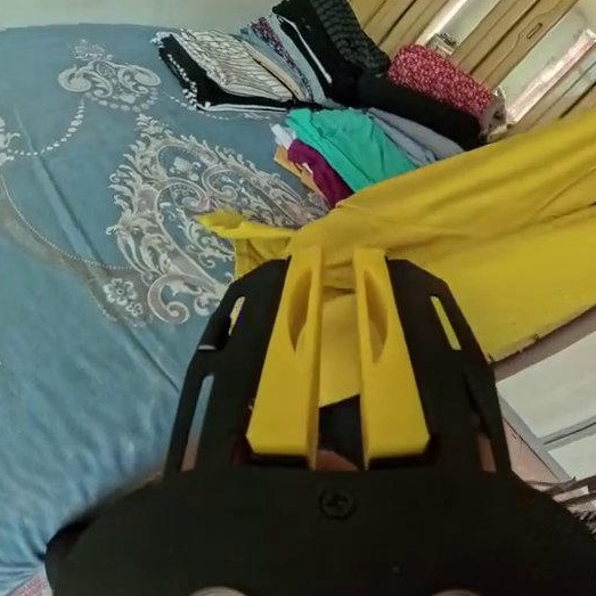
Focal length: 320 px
<question>What's farther from the viewpoint: the surface at (173, 5) or the surface at (136, 352)?</question>
<answer>The surface at (173, 5), by depth.</answer>
<question>please estimate depth for the surface at (152, 22)
I need it in centimetres.</question>
<answer>The depth is 100.0 centimetres.</answer>
<question>distance camera the surface at (392, 119)
I need it in centimetres.</question>
<answer>111.9 centimetres.</answer>
<question>Hey, which is nearer the camera, the surface at (547, 415) or the surface at (109, 459)?</question>
<answer>The surface at (109, 459) is nearer.</answer>
<question>quick q: the surface at (94, 35) under 60 centimetres from the cam? Reply YES or NO.</question>
<answer>NO.</answer>
<question>Estimate how far the surface at (94, 35) lies from the surface at (136, 352) in the physical scene. I need it in centimetres.</question>
<answer>Looks like 123.0 centimetres.</answer>
